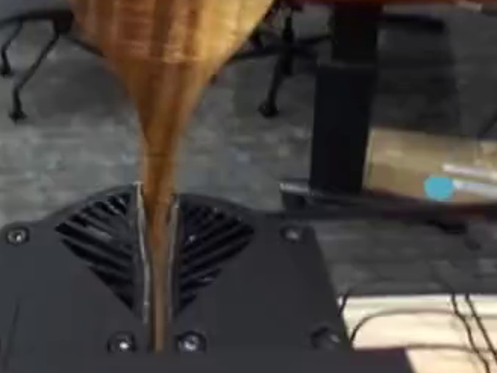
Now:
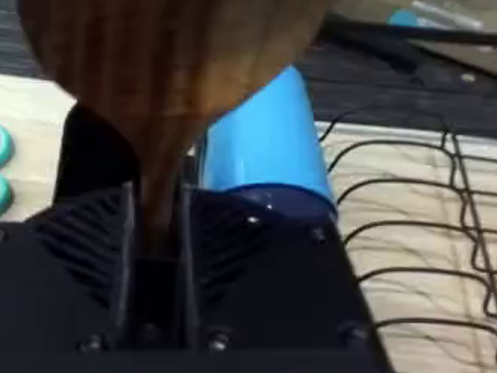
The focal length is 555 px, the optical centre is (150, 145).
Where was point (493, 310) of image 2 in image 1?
out of view
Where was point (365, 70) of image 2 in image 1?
[414, 238]
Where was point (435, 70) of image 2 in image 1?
[488, 228]
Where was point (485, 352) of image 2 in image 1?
out of view
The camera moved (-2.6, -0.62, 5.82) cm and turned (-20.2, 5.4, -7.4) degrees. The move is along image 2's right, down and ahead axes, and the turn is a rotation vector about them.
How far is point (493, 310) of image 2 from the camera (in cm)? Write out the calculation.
Same point in image 1: out of view, so can't triangulate
Estimated depth ≈ 33.6 cm
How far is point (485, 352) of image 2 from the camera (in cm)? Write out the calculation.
Same point in image 1: out of view, so can't triangulate
Estimated depth ≈ 32.2 cm
